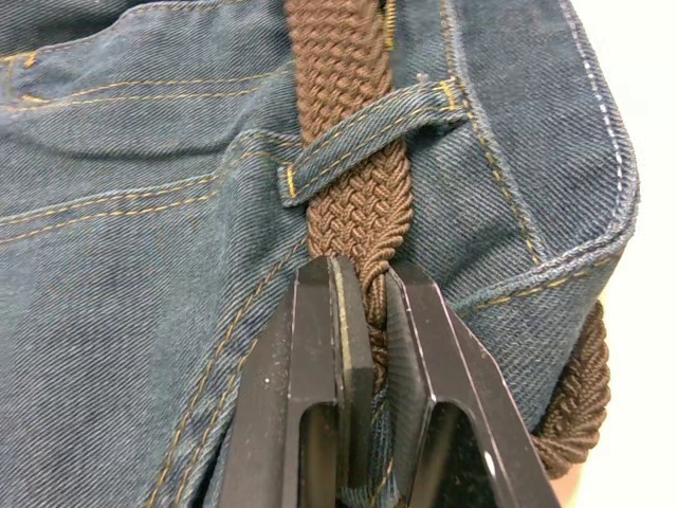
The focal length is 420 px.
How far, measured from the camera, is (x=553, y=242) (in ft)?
0.290

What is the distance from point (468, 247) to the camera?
96 mm

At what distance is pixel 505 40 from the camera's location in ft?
0.372

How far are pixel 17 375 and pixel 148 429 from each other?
0.039 meters

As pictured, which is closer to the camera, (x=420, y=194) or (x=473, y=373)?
(x=473, y=373)

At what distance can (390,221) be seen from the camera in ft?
0.312

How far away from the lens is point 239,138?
0.117 meters

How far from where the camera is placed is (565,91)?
0.101 meters

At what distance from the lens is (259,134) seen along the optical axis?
11.5cm

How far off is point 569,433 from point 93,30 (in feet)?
0.654

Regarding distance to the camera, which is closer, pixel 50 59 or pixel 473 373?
pixel 473 373

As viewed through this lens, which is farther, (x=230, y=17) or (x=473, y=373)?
(x=230, y=17)

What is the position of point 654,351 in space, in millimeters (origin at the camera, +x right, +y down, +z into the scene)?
(74, 23, 96)

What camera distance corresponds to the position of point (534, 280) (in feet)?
0.281

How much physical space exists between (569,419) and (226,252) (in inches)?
3.34

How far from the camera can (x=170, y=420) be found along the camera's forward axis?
90mm

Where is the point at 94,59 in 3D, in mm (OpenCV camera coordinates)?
(-86, -68, 145)

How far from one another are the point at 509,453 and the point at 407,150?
69 millimetres

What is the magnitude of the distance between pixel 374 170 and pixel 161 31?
100 millimetres

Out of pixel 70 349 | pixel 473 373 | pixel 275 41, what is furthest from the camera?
pixel 275 41

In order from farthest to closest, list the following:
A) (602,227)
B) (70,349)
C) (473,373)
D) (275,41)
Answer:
(275,41) → (70,349) → (602,227) → (473,373)

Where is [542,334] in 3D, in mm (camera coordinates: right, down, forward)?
(42, 17, 84)

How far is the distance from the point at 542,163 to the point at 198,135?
0.096 m
